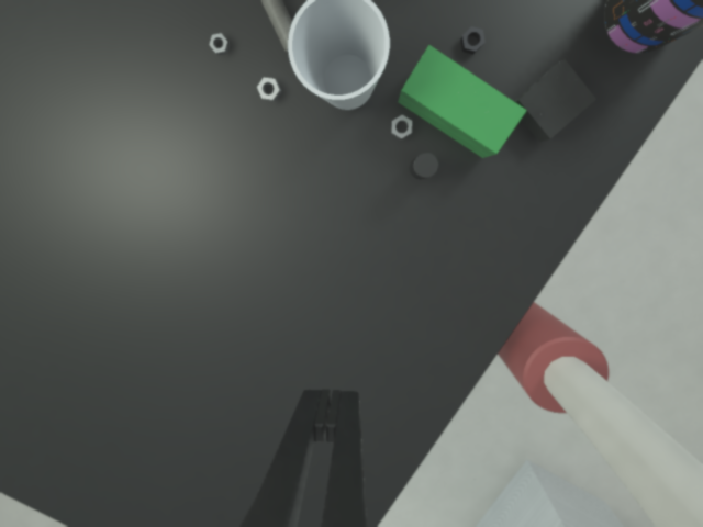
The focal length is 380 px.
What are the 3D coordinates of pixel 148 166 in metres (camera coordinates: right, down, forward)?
(-0.220, -0.106, 0.411)

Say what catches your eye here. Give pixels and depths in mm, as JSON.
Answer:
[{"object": "nut", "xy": [406, 122], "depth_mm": 376}, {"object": "cup", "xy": [339, 49], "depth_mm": 362}, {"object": "marker", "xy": [279, 20], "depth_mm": 357}, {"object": "block", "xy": [460, 103], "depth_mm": 335}]

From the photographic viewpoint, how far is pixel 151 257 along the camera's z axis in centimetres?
43.1

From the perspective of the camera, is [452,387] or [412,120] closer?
[412,120]

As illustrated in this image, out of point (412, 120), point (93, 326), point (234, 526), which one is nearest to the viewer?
point (412, 120)

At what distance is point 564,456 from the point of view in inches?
47.48

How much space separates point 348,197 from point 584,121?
24.7 centimetres

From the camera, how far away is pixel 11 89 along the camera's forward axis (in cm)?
40.4

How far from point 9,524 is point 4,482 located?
138.0cm

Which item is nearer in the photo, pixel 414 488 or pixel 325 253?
pixel 325 253

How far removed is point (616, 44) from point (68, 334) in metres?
0.667

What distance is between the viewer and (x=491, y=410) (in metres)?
1.191

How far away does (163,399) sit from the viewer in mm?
466

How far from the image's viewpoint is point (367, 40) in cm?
32.9

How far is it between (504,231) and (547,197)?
0.177 feet

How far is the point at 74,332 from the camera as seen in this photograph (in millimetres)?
455

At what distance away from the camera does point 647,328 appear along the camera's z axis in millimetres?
1110

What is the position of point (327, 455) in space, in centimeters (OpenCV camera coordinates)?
(-2.9, 23.7, 46.6)
